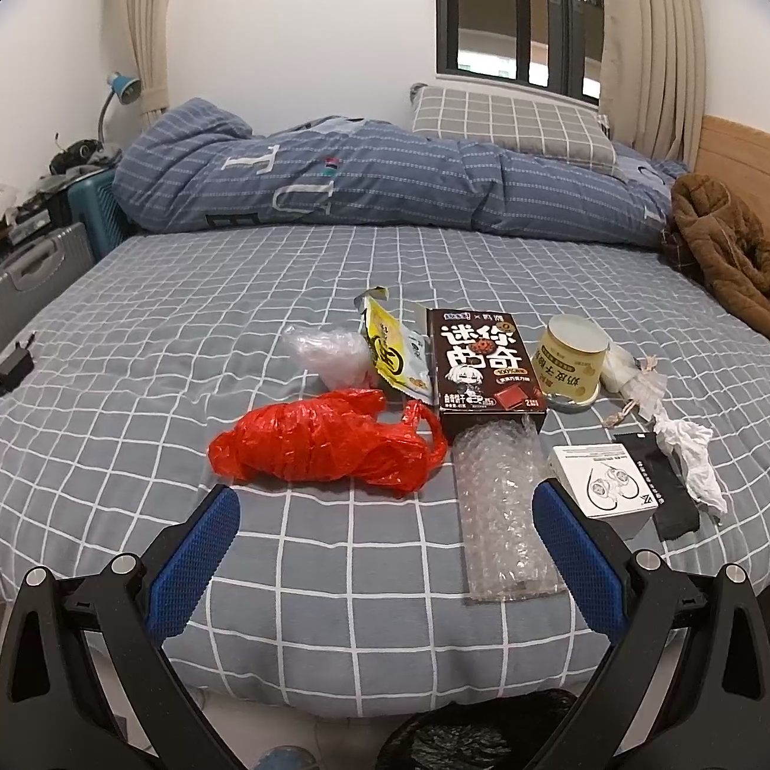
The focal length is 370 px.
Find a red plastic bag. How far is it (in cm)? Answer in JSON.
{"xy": [323, 442], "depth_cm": 24.7}
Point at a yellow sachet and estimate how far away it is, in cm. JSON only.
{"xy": [391, 356], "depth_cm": 34.7}
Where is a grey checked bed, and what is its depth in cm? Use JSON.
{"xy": [151, 368], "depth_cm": 36.9}
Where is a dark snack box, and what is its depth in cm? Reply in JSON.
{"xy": [480, 368], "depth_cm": 30.9}
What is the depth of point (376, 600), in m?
0.200
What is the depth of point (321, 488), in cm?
26.6
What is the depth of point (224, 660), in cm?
17.4
